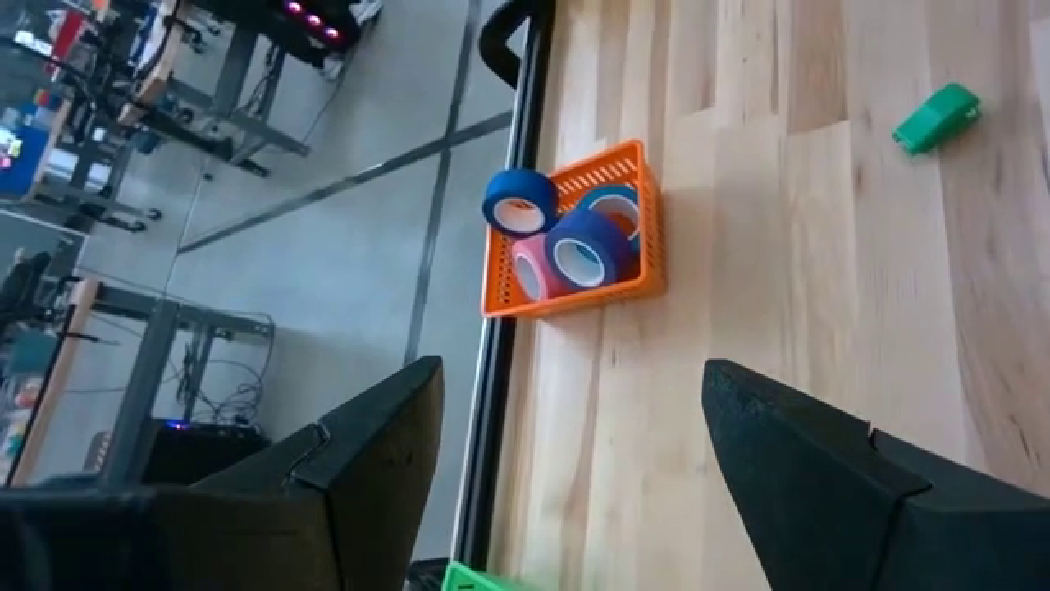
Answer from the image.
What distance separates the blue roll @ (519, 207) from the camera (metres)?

0.438 metres.

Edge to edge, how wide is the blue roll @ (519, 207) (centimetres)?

Probably around 6.0 centimetres.

